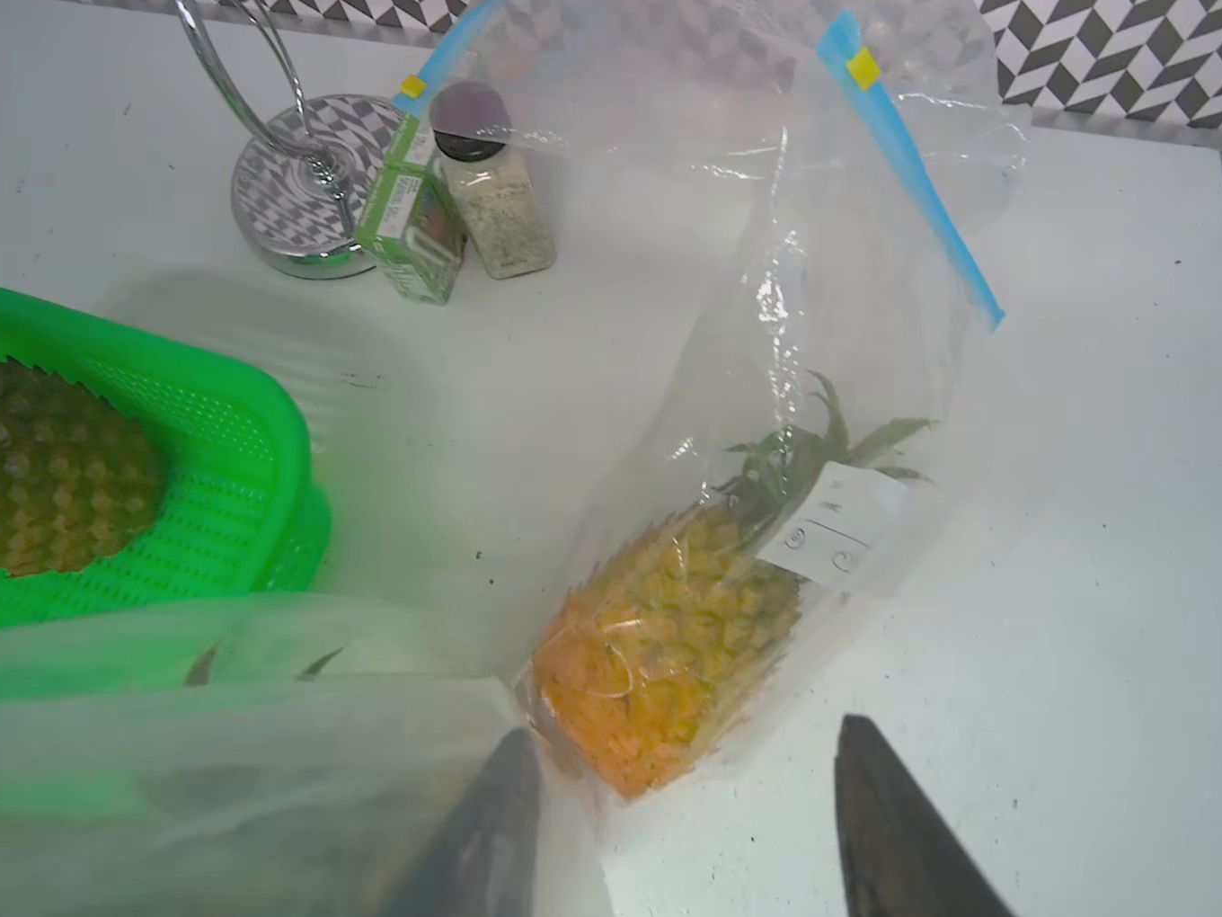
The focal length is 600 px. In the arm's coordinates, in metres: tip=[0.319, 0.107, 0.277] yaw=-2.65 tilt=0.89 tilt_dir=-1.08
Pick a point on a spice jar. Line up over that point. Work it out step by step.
Spice jar: pixel (501, 204)
Going straight down, the gripper lands at: (650, 721)
Gap right in the picture ≈ -0.091 m
Gap up in the picture ≈ 0.267 m
Picture right, in the arm's axes = (cos(yaw), sin(yaw)) = (cos(-2.65), sin(-2.65)) = (-0.882, -0.472)
Picture up, in the arm's axes = (-sin(yaw), cos(yaw)) = (0.472, -0.882)
Move = gap right × picture right + gap up × picture up = -0.091 × (-0.882, -0.472) + 0.267 × (0.472, -0.882) = (0.206, -0.193) m
Goal = tip + move = (0.319, 0.107) + (0.206, -0.193) = (0.525, -0.086) m
Distance to move = √(0.206² + (-0.193)²) = 0.282 m
Lined up before the move (within 0.02 m)? 0.282 ≥ 0.02, so no
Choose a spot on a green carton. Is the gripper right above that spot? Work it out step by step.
Green carton: pixel (414, 231)
Going straight down, the gripper lands at: (650, 721)
Gap right in the picture ≈ -0.146 m
Gap up in the picture ≈ 0.253 m
Picture right, in the arm's axes = (cos(yaw), sin(yaw)) = (cos(-2.65), sin(-2.65)) = (-0.882, -0.472)
Picture up, in the arm's axes = (-sin(yaw), cos(yaw)) = (0.472, -0.882)
Move = gap right × picture right + gap up × picture up = -0.146 × (-0.882, -0.472) + 0.253 × (0.472, -0.882) = (0.248, -0.154) m
Goal = tip + move = (0.319, 0.107) + (0.248, -0.154) = (0.567, -0.047) m
Distance to move = √(0.248² + (-0.154)²) = 0.292 m
Lined up (within 0.02 m)? 0.292 ≥ 0.02, so no
